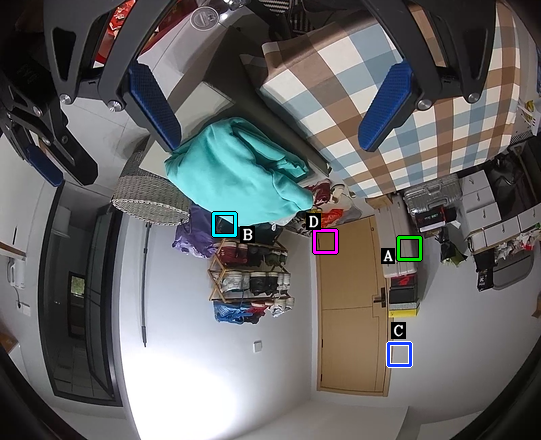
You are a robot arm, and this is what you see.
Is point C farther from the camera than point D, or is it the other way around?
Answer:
point D
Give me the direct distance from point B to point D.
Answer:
1.20 meters
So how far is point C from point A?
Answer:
1.02 meters
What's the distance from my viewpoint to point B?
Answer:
1.30 meters
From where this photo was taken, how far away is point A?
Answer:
1.12 meters
